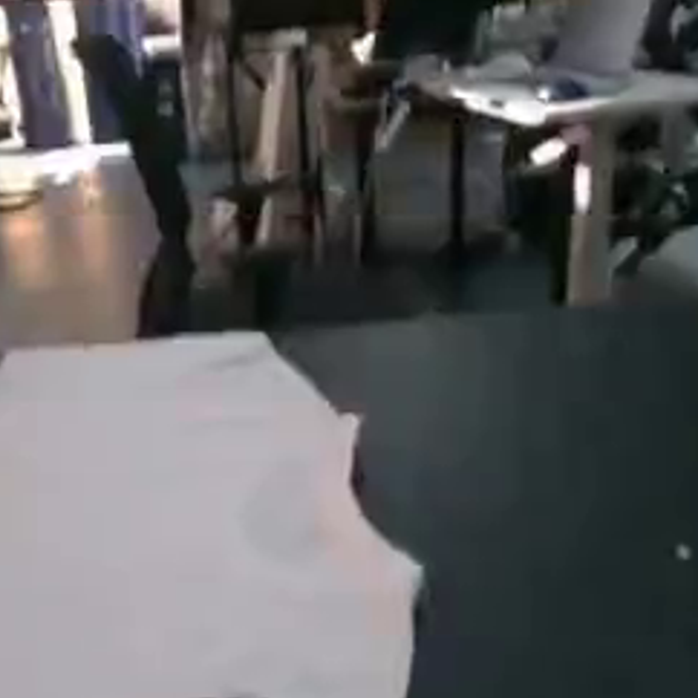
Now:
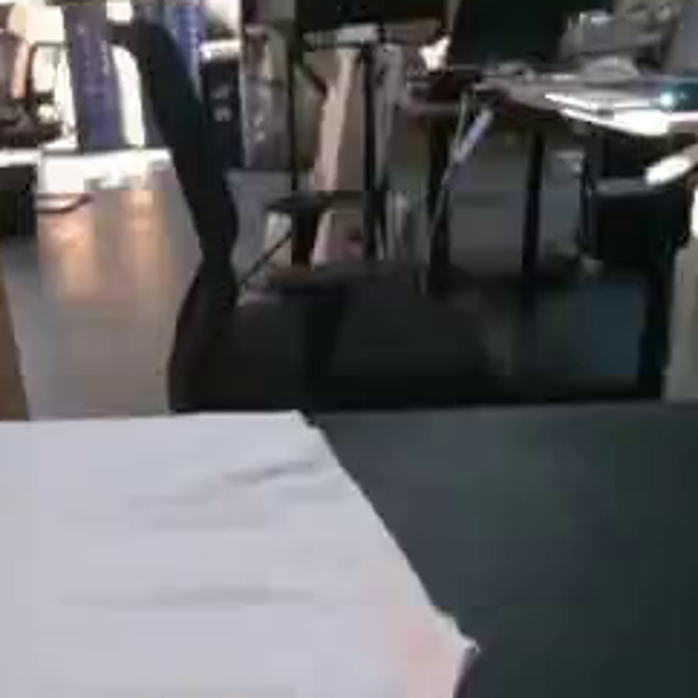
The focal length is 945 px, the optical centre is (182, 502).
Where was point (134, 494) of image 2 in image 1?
[140, 385]
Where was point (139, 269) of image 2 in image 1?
[93, 258]
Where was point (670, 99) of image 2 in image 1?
[547, 93]
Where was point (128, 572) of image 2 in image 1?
[143, 424]
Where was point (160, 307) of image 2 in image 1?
[116, 291]
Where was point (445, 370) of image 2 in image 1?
hidden
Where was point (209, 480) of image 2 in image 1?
[188, 375]
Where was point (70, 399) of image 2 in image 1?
hidden
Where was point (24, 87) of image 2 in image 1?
out of view
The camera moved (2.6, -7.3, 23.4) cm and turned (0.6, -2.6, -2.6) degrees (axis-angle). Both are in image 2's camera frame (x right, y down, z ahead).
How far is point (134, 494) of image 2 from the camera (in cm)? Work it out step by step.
Same point in image 1: (140, 385)
Lens distortion: small
Corrected for the turn = (140, 385) rotated by (-0.6, 2.6, 2.6) degrees = (188, 394)
Disparity in y = 394 − 494 = -100 px
Pixels from centre = 394 − 502 = -108 px
Depth = (focal length × move down − pixels from centre × move ahead) ÷ disparity = (945 × (-7.3) − (-108) × 23.4) ÷ (-100) = (-6898.5 − (-2527.2)) ÷ (-100) = -4371.3 ÷ (-100) = 43.7 cm
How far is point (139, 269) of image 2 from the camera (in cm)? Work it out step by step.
Same point in image 1: (93, 258)
Lens distortion: small
Corrected for the turn = (93, 258) rotated by (-0.6, 2.6, 2.6) degrees = (147, 266)
Disparity in x = 147 − 139 = 8 px, too small to triangulate
Depth ≈ 431.8 cm
